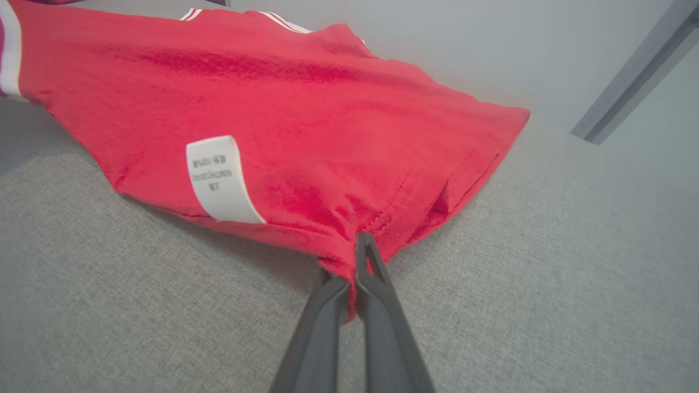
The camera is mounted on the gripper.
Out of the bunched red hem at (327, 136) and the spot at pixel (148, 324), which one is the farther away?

The bunched red hem at (327, 136)

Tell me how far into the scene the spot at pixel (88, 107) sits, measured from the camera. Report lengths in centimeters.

About 20.4 cm

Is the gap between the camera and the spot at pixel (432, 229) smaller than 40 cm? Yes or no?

Yes

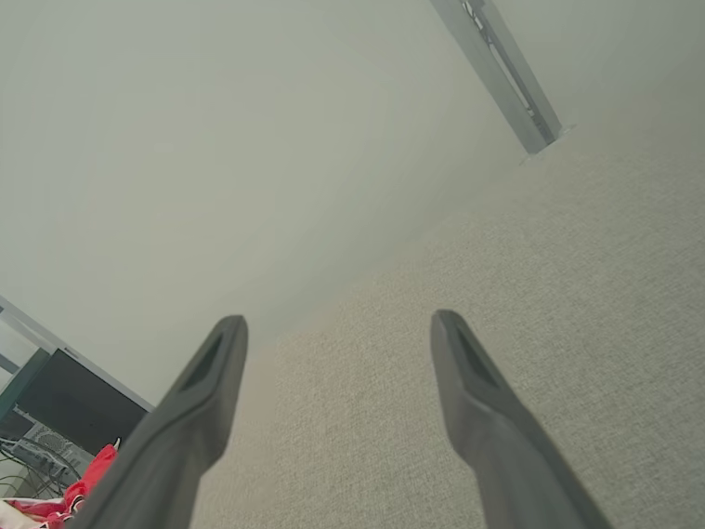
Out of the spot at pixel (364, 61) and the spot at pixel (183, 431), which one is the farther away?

The spot at pixel (364, 61)

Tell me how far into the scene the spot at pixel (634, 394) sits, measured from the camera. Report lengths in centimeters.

About 22.3 cm

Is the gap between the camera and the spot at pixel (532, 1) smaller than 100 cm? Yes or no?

Yes

